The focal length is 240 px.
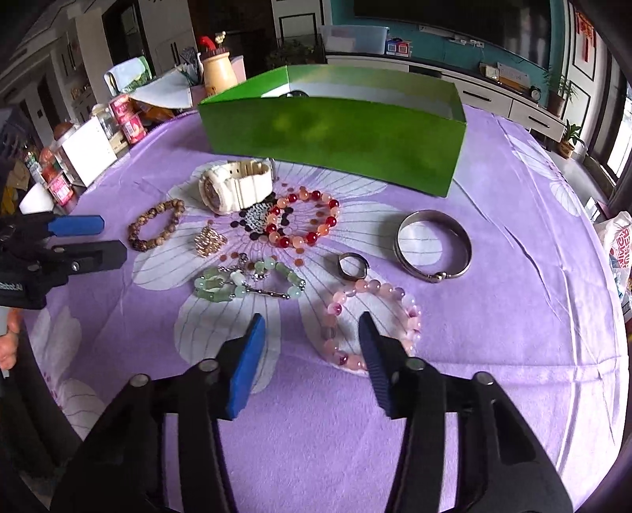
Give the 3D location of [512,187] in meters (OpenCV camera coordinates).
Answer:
(0.229, -0.080, 0.199)

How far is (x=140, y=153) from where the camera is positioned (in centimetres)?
33.8

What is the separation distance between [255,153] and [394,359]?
246 millimetres

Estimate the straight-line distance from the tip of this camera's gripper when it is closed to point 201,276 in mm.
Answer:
87

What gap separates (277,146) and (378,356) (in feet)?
0.712

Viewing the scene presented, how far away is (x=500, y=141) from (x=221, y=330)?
446 millimetres

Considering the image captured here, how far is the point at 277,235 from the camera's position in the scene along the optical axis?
171 mm

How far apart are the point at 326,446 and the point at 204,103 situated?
0.321 metres

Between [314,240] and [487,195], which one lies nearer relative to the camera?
[314,240]

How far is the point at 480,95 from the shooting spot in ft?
3.745

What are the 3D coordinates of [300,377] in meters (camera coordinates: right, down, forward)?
(-0.006, 0.063, 0.117)

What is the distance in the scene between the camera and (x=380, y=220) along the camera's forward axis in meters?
0.179

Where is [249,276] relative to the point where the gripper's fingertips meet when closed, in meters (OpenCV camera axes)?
(-0.043, -0.024, 0.029)

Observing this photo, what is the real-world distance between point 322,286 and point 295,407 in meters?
0.074

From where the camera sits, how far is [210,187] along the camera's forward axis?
18.5 centimetres

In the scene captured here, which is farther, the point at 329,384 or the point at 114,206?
the point at 114,206

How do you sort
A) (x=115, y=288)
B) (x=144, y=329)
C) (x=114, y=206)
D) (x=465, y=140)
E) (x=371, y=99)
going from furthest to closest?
(x=371, y=99) → (x=465, y=140) → (x=114, y=206) → (x=115, y=288) → (x=144, y=329)

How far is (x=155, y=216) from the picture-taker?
211 mm

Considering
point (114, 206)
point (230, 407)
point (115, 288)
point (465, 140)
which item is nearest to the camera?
point (230, 407)

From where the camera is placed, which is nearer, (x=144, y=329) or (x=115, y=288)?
(x=144, y=329)

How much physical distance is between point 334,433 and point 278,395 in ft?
0.115

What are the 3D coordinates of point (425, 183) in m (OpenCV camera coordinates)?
(0.097, -0.064, 0.187)

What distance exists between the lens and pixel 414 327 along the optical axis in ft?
0.409

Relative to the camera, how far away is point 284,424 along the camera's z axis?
0.332 feet

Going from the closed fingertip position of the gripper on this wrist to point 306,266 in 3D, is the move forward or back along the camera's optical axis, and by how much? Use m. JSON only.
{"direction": "forward", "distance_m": 0.030}

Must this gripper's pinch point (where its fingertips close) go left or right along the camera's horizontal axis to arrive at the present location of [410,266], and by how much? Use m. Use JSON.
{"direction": "right", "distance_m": 0.062}

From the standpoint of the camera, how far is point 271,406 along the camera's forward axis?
107 mm
